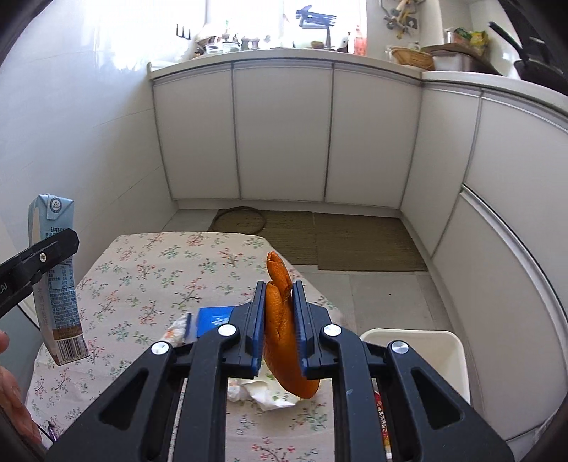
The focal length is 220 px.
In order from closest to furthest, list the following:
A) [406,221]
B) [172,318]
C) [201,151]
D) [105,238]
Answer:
[172,318] < [105,238] < [201,151] < [406,221]

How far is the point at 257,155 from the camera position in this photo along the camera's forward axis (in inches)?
35.65

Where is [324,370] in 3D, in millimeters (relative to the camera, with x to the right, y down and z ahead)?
(15, 46, 64)

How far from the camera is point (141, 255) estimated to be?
1.487 ft

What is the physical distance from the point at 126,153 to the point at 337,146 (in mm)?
877

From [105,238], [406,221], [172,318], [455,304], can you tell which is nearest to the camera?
[172,318]

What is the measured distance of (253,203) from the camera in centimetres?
108.1

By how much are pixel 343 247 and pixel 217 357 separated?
2.851 feet

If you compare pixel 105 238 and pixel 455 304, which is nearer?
pixel 455 304

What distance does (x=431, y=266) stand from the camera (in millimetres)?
724

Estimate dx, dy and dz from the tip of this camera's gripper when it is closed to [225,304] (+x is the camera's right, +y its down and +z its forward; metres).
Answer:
(-0.097, 0.087, 0.239)

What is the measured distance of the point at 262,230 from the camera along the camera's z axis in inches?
38.93

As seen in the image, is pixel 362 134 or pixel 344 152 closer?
pixel 362 134

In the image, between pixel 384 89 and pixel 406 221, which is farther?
pixel 406 221

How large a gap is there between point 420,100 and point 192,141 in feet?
3.389

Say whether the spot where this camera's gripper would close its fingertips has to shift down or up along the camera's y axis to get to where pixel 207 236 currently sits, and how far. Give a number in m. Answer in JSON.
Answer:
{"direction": "up", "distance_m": 0.034}

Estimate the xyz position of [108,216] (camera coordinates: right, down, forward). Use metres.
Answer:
(-0.627, -0.068, 0.624)

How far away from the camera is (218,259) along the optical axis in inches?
17.69

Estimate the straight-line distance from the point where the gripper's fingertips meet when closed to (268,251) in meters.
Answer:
0.360

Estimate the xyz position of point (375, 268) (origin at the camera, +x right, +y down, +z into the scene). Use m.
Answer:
(0.372, 0.129, 0.786)

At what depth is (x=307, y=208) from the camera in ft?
3.524

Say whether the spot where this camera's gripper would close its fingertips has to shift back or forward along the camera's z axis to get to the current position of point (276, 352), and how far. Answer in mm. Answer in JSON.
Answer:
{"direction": "back", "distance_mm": 33}

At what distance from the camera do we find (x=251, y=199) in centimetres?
105.1

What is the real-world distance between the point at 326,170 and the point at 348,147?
14.3 centimetres

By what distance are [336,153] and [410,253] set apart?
0.547 meters

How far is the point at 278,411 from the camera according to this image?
0.222m

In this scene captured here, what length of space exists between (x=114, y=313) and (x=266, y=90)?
0.878m
